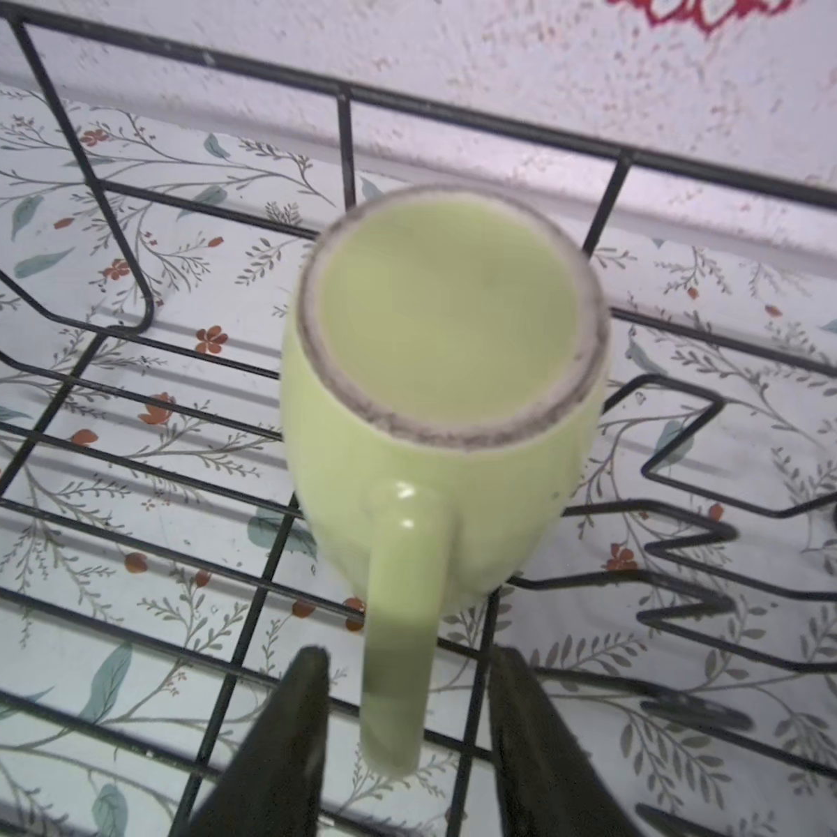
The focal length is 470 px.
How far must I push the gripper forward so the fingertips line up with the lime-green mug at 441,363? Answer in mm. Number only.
13

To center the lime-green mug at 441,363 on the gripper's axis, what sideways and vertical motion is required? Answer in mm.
5 right and 59 up

